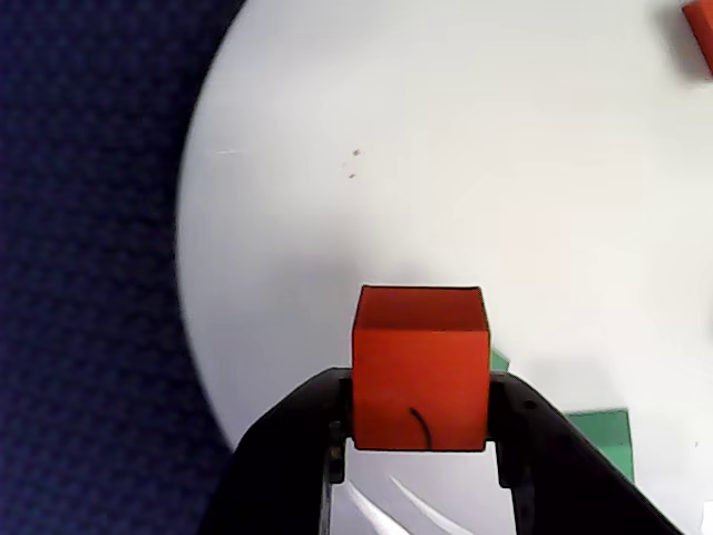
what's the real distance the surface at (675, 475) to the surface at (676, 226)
8.7 cm.
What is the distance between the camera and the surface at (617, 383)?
17.5 cm.
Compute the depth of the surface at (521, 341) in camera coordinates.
17.6 cm.
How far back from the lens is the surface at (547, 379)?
17.7 cm.
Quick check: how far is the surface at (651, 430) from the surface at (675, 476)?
2.3 cm.
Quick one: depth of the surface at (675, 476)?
17.8 cm.
